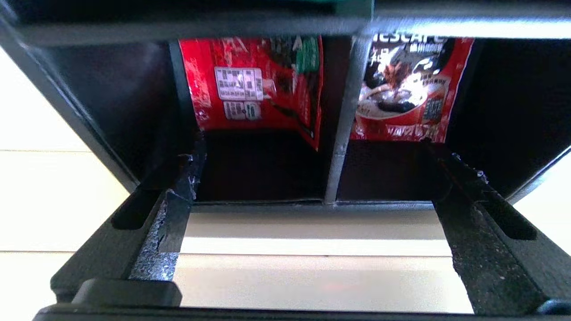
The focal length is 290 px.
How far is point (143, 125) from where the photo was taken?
122mm

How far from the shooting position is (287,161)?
0.492 feet

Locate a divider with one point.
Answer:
(341, 146)

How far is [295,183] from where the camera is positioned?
0.465ft

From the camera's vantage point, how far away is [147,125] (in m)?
0.125

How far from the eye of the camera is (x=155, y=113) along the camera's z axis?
5.14 inches
